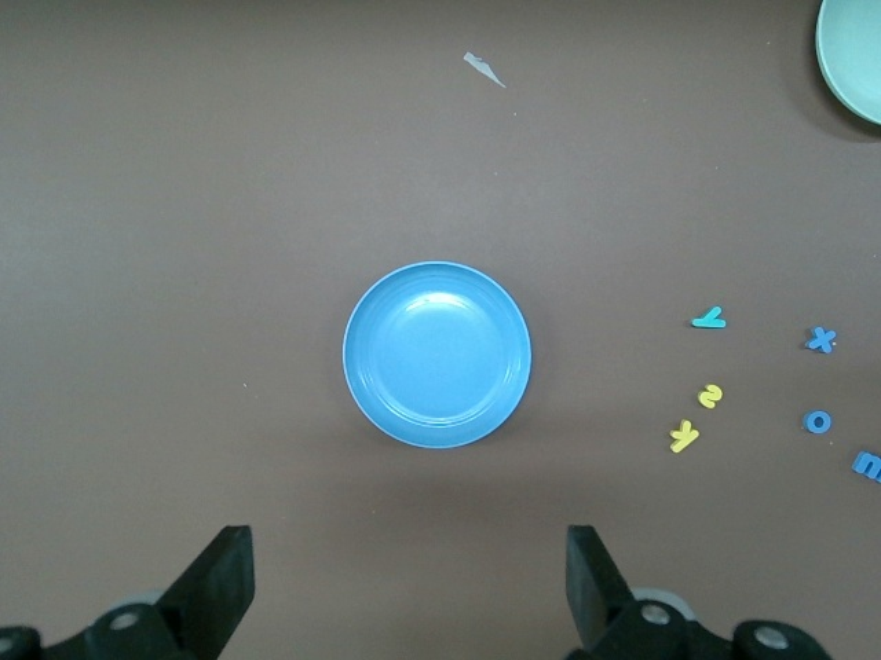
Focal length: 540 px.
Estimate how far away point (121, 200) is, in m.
0.585
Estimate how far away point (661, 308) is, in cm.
57.1
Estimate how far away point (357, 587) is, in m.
0.605
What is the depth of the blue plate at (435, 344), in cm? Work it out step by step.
Actual span ≈ 19.6 cm
Edges: (343, 355), (530, 355)
Span in pixels = 530 − 343 = 187 px
Distance from the camera = focal length × actual span ÷ span in pixels = 540 × 19.6 ÷ 187 = 56.6 cm
